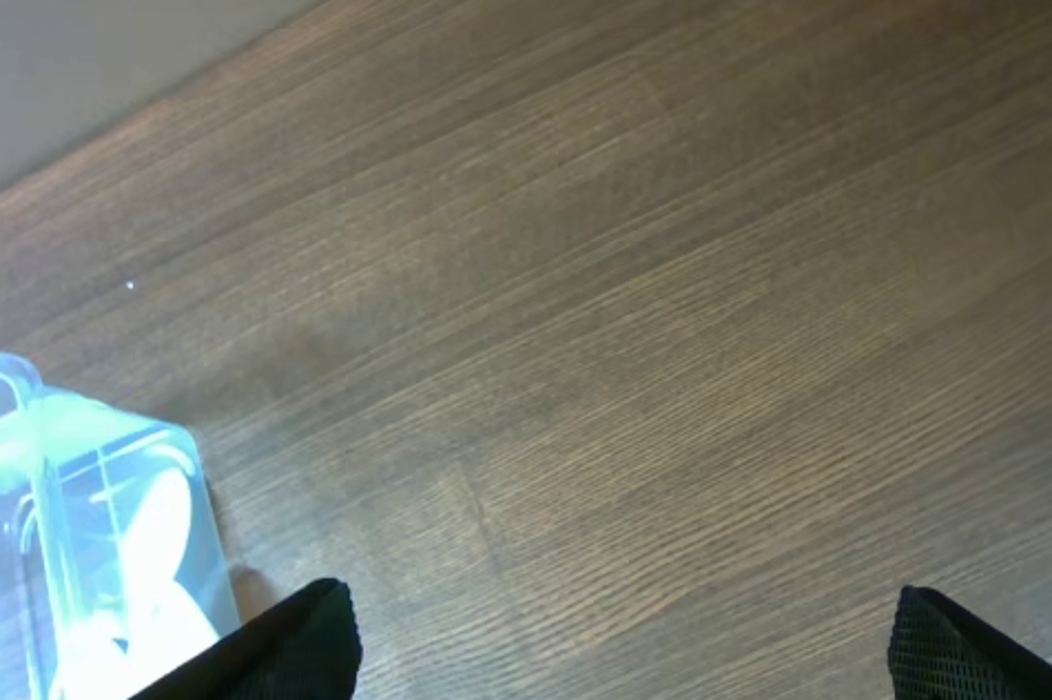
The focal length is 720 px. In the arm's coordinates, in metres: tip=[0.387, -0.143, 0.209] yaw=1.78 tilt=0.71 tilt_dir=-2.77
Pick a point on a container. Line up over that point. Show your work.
Container: at (32, 641)
Spot straight below the gripper: (694, 572)
Error right in the image ≈ -0.319 m
Error up in the image ≈ -0.038 m
Image right, in the arm's axes = (cos(yaw), sin(yaw)) = (cos(1.78), sin(1.78)) = (-0.208, 0.978)
Image up, in the arm's axes = (-sin(yaw), cos(yaw)) = (-0.978, -0.208)
Move = error right × image right + error up × image up = -0.319 × (-0.208, 0.978) + (-0.038) × (-0.978, -0.208) = (0.104, -0.304) m
Target = tip + move = (0.387, -0.143) + (0.104, -0.304) = (0.491, -0.447) m
Distance to move = √(0.104² + (-0.304)²) = 0.321 m
Lined up before the move (within 0.02 m)? 0.321 ≥ 0.02, so no
